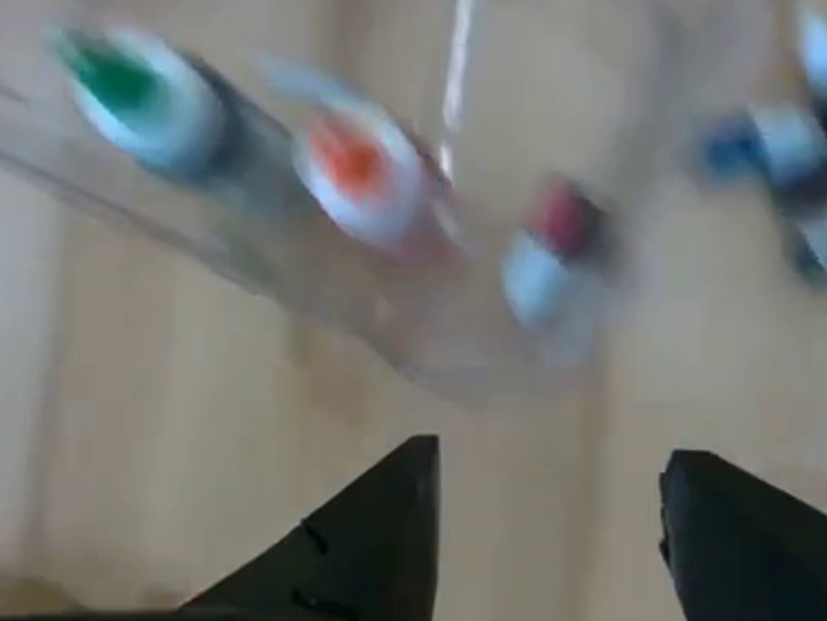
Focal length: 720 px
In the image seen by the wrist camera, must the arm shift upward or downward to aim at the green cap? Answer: Up.
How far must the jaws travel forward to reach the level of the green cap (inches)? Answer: Around 3.2 inches.
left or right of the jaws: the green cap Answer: Left.
